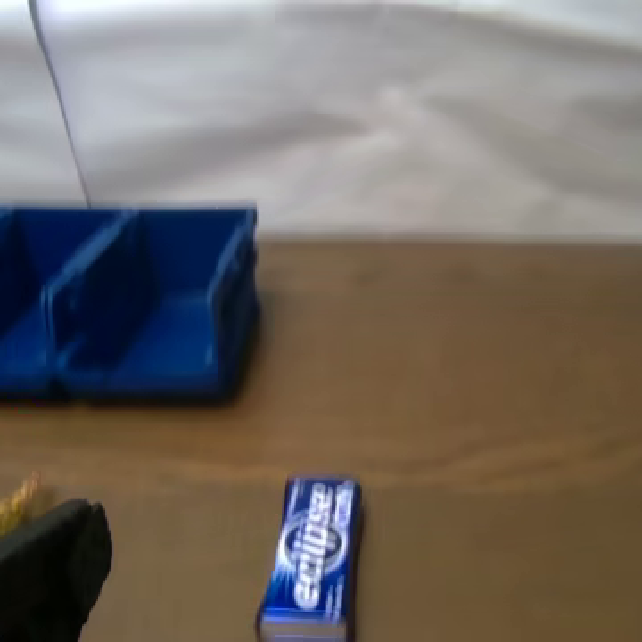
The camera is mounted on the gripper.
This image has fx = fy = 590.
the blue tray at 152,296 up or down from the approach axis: down
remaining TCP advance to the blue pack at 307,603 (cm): 8.0
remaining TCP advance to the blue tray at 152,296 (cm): 34.6
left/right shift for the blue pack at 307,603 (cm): left 3.3
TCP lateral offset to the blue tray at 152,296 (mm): left 194
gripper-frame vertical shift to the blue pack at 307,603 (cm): down 13.6
